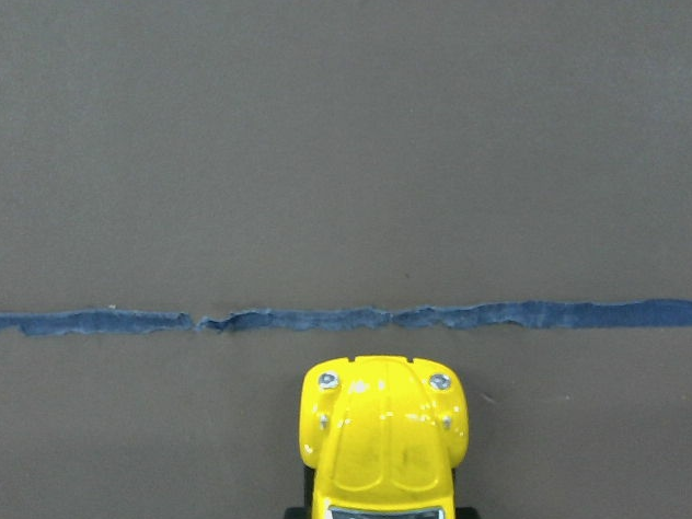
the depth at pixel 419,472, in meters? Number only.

0.129

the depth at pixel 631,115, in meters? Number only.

0.174

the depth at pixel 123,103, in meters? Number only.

0.169

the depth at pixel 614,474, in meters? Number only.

0.175

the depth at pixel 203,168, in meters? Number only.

0.170

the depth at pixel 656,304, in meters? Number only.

0.175

